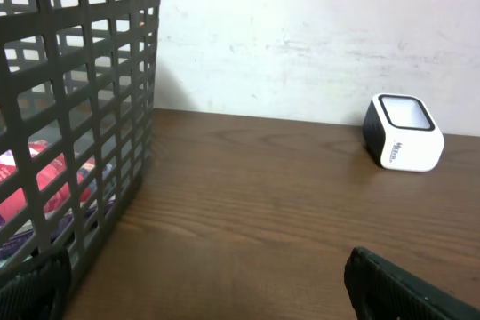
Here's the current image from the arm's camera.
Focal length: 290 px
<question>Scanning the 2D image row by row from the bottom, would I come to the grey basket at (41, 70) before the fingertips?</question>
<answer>No.</answer>
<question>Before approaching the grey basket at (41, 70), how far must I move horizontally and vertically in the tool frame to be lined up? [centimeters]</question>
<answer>It's 8.5 centimeters left and 4.9 centimeters up in the gripper's frame.</answer>
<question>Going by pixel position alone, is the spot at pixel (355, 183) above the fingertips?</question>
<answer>Yes.</answer>
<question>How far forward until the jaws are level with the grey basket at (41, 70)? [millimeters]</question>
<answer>That'd be 82 millimeters.</answer>
